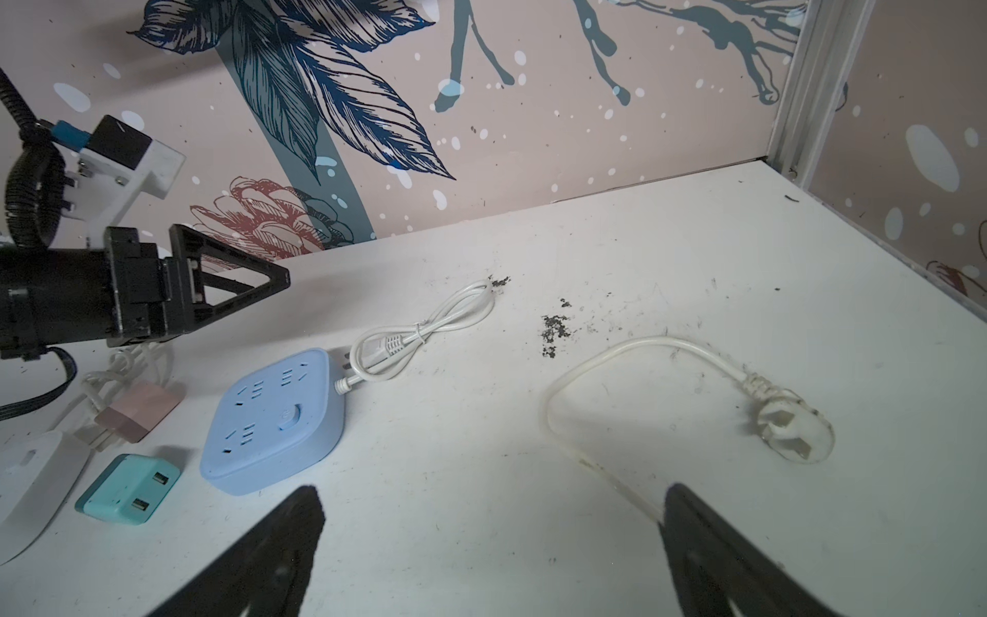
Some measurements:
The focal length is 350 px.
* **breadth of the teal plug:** 51 millimeters
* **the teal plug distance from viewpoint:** 255 millimeters
